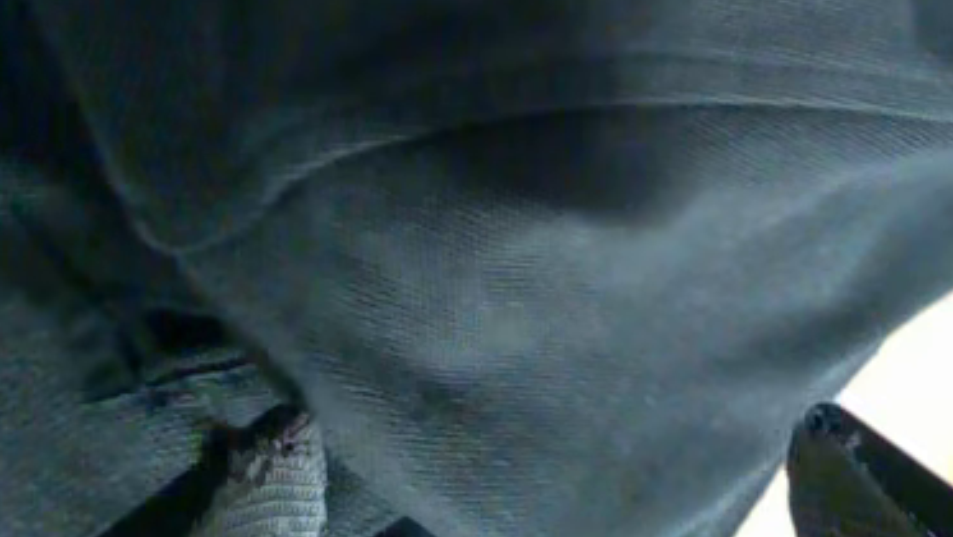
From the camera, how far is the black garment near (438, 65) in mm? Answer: 96
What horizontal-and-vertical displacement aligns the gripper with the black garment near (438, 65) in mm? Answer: left 13, up 39
